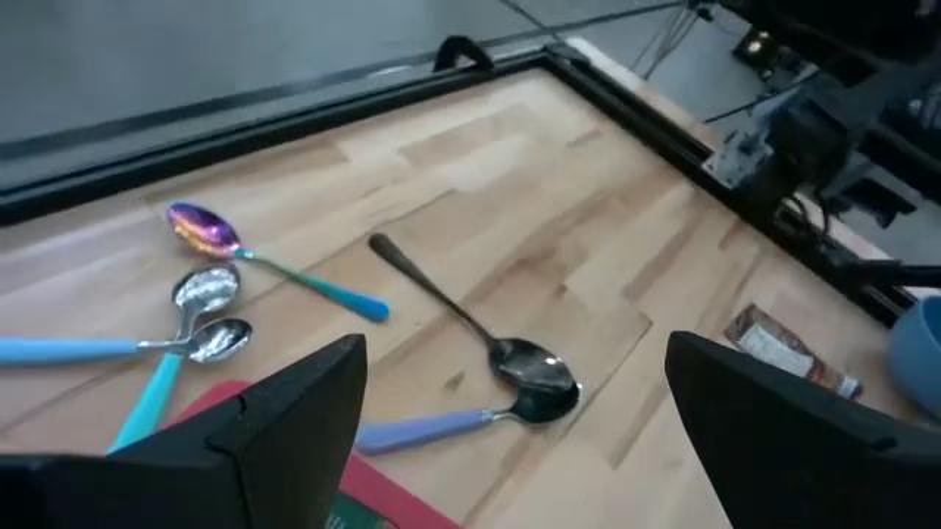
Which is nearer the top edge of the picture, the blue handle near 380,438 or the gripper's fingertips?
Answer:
the gripper's fingertips
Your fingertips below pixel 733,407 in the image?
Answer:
no
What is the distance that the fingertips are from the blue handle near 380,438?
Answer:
around 22.1 cm
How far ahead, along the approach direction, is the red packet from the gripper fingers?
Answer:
around 8.7 cm
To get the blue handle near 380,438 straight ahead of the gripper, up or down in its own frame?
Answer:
down
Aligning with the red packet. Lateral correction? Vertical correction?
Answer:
left: 6.1 cm / down: 13.8 cm
